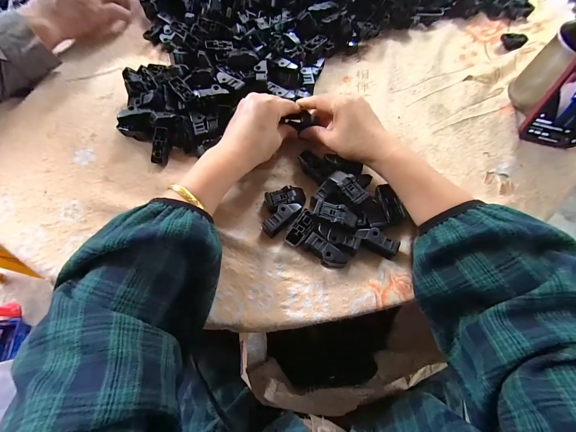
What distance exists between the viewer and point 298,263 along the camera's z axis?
301mm

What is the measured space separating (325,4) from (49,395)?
0.57 m

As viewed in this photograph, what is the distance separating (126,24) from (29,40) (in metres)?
0.16

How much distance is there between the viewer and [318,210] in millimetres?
295

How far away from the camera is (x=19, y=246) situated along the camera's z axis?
30.0cm

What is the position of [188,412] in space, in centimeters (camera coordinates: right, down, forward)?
(-15.7, 31.0, 42.0)

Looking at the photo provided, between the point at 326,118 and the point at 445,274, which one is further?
the point at 326,118

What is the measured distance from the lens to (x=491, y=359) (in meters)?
0.22

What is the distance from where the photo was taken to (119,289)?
0.22 meters

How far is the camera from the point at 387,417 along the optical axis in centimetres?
32.5

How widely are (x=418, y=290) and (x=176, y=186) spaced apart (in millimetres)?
272

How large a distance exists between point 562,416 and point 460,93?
413 mm

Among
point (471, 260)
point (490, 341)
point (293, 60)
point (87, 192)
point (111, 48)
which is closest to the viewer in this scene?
point (490, 341)

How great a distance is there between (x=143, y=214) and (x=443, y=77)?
48.4 centimetres

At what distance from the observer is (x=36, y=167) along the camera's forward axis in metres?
0.35

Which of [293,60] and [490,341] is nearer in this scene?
[490,341]

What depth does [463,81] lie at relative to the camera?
1.427 feet

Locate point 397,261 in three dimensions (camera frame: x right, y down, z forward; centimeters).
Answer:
(12.2, 5.1, 30.5)

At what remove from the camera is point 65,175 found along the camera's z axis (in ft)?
1.13

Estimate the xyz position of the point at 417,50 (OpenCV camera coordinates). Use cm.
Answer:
(22.0, -28.1, 46.9)

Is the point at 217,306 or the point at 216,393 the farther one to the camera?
the point at 216,393

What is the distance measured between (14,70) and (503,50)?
30.66 inches

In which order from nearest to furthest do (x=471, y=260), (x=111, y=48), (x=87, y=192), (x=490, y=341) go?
(x=490, y=341) → (x=471, y=260) → (x=87, y=192) → (x=111, y=48)
